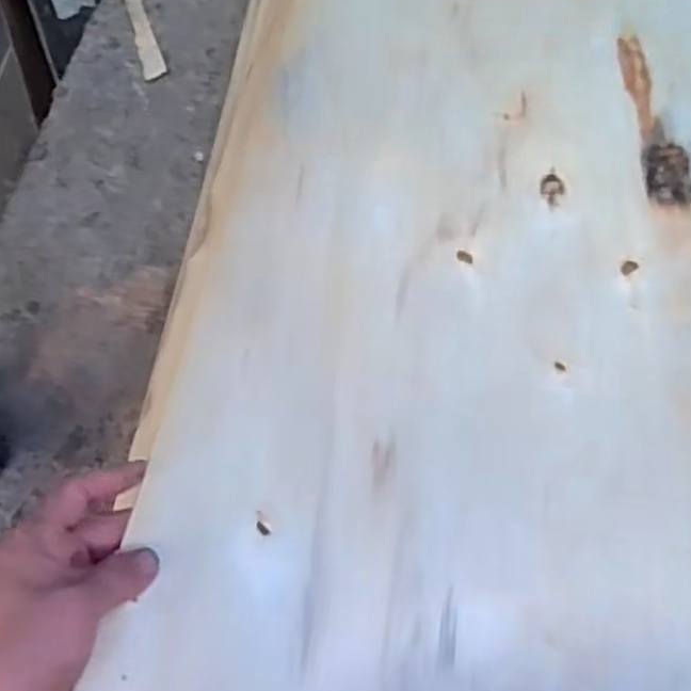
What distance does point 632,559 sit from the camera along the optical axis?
21.62 inches

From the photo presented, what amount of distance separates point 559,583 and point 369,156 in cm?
37.9

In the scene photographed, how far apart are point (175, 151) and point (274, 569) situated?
1.723 ft

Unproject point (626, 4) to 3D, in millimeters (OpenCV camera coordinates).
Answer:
(299, -367, 840)

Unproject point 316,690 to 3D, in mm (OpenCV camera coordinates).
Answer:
(-18, 191, 457)

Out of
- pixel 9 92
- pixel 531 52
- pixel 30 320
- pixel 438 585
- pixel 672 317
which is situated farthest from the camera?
pixel 9 92

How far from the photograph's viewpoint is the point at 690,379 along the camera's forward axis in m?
0.620

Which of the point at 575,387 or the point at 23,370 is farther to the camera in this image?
the point at 23,370

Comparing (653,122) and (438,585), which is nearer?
(438,585)

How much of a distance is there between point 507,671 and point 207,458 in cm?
22.4

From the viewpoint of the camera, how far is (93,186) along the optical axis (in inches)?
31.73

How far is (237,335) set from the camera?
0.523 meters

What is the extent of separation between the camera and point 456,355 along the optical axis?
614 millimetres

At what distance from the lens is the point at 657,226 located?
0.691 meters

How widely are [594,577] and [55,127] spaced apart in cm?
71.3

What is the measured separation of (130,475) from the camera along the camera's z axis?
0.421 m

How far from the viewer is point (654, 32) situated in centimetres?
81.4

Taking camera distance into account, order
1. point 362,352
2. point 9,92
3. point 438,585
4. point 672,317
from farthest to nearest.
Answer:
point 9,92 → point 672,317 → point 362,352 → point 438,585

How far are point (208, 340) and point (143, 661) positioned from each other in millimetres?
195

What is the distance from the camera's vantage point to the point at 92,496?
39.8cm

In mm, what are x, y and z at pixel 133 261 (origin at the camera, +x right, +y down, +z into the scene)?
(-210, -84, 764)

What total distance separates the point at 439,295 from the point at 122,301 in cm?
30.2

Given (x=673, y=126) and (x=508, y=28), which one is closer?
(x=673, y=126)
